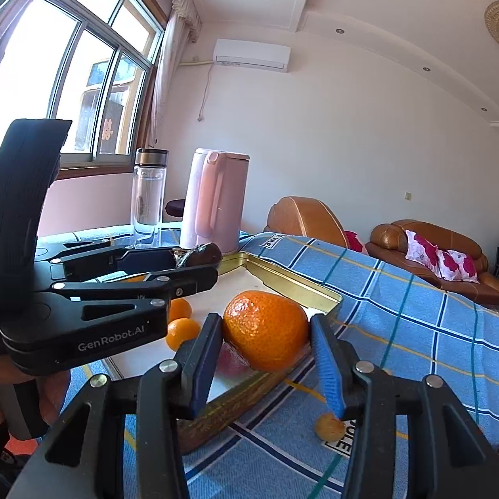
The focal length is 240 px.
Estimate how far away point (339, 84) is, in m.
2.106
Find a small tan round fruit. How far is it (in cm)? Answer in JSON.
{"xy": [328, 428], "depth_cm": 15.5}
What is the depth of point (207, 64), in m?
1.989
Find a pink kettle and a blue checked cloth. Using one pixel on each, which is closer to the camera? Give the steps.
Pink kettle: pixel (214, 202), depth ≈ 43.6 cm
Blue checked cloth: pixel (262, 442), depth ≈ 15.3 cm
Compare the depths: 15.3 < 43.6
Closer: blue checked cloth
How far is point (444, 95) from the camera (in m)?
2.049
